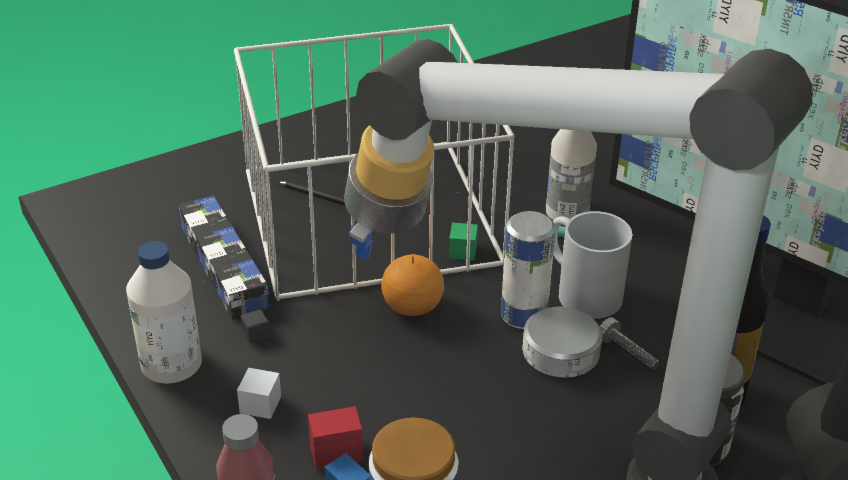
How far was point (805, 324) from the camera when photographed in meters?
1.369

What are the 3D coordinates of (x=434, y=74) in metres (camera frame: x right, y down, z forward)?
(0.009, -0.142, 1.040)

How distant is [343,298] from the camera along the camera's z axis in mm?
1412

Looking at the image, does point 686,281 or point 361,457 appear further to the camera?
point 361,457

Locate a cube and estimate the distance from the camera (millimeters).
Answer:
(461, 241), 1454 millimeters

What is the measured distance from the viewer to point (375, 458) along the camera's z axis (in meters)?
1.040

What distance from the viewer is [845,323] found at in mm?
1371

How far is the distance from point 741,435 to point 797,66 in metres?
0.483

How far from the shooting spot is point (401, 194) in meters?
1.142

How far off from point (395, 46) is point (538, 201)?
6.625 ft

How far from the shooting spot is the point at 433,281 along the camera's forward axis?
4.444 ft

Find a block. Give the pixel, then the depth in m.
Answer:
(335, 436), 1.185 m

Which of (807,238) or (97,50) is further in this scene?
(97,50)

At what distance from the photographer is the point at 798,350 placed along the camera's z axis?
1335mm

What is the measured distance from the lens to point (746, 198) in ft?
3.032

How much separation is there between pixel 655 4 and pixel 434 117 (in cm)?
36.9

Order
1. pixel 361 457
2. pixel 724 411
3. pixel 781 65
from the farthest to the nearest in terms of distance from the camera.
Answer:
pixel 361 457
pixel 724 411
pixel 781 65

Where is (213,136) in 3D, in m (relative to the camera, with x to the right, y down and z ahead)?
(-0.543, -0.267, 3.127)

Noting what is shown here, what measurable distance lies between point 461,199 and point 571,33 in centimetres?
48.3
